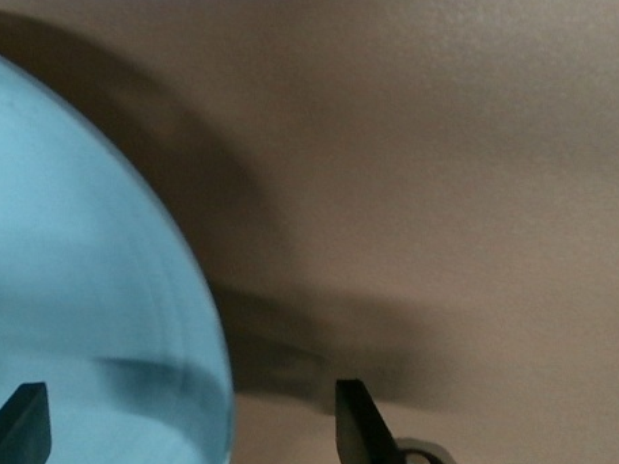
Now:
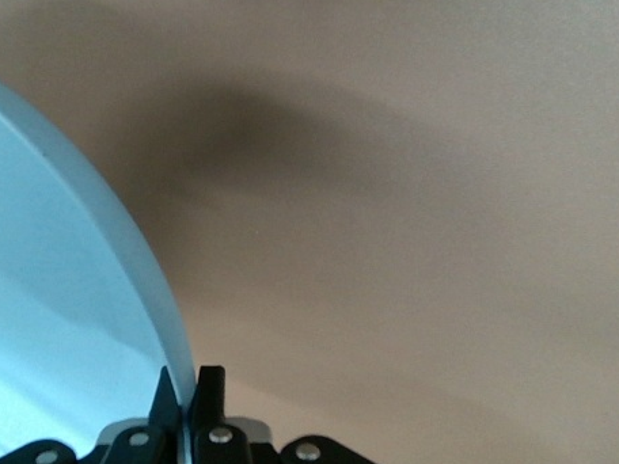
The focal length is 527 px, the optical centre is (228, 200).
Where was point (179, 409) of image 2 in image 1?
on the gripper
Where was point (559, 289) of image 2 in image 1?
[499, 394]
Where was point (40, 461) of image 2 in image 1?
on the gripper
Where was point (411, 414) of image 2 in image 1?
out of view
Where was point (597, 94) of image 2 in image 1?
[462, 40]
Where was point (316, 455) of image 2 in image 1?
on the gripper
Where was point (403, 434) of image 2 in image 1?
out of view
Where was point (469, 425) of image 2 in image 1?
out of view
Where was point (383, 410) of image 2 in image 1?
out of view
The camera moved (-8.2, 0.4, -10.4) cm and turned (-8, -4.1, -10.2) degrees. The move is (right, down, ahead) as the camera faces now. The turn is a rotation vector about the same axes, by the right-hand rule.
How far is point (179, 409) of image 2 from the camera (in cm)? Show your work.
In image 1: it moves with the camera, so can't triangulate
Estimated depth: about 13.6 cm
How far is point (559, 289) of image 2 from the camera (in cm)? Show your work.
In image 1: (499, 394)
Lens distortion: small
Corrected for the turn = (499, 394) rotated by (8, 4.1, 10.2) degrees = (502, 367)
Parallax in y = 367 - 289 = 78 px
Pixels from centre = 367 - 200 = 167 px
Depth = (focal length * move down - pixels from centre * move ahead) / parallax = (527 * 0.4 - 167 * (-10.4)) / 78 = (210.8 - (-1736.8)) / 78 = 1947.6 / 78 = 25.0 cm
